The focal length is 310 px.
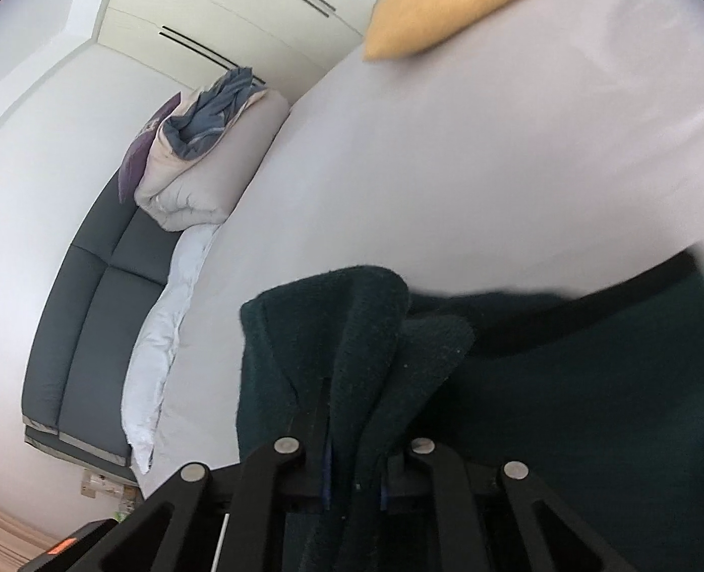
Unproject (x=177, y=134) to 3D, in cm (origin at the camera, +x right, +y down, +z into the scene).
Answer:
(-64.4, -57.3, 91.9)

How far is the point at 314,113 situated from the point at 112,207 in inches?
46.99

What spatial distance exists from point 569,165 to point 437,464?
182mm

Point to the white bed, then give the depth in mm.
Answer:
(502,182), 186 mm

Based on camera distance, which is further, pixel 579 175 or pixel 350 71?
pixel 350 71

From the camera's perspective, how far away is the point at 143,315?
1264 mm

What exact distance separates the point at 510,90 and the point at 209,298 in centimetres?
82.5

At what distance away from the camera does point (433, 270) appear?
0.676 feet

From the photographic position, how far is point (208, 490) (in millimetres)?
58

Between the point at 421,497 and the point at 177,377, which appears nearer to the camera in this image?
the point at 421,497

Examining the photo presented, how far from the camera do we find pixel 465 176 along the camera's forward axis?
0.218 meters

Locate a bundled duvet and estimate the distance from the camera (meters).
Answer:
(204, 157), 1.017 meters

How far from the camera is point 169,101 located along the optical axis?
1.021 meters

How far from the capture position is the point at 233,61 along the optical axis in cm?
180.7

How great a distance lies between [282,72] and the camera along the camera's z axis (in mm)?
1929

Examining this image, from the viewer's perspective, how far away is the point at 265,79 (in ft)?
6.423

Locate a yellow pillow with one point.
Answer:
(452, 1)

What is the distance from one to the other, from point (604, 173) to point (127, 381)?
138.2cm

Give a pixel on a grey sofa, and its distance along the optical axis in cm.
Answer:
(93, 319), 111.8 cm

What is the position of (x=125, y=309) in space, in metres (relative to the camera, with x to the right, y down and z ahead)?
(-1.114, 0.098, 1.226)

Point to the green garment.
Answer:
(577, 409)

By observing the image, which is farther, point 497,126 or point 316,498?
point 497,126
